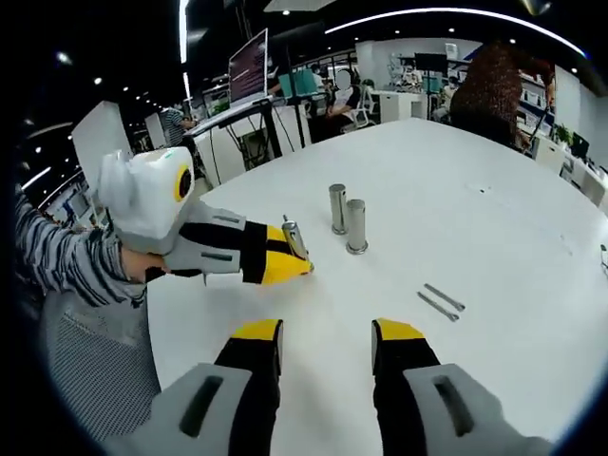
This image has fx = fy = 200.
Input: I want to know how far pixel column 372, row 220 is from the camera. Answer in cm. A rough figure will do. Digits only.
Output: 27
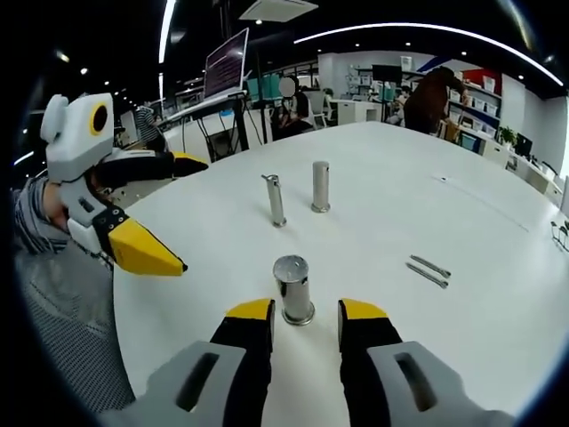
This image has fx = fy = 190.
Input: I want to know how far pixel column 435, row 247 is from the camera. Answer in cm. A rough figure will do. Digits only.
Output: 18
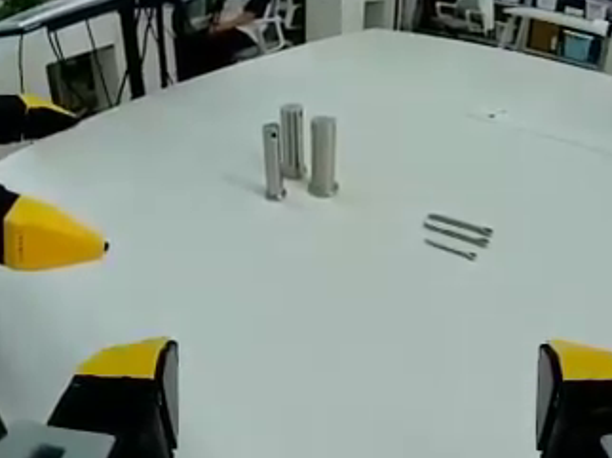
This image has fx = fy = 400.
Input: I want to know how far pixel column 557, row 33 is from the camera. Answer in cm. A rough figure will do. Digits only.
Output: 349
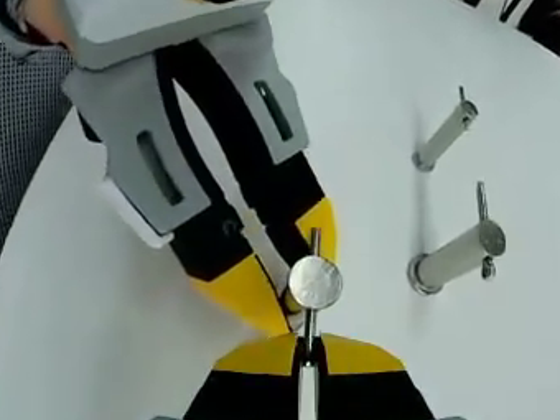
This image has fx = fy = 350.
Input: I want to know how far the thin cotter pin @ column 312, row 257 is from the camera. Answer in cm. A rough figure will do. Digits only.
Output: 12
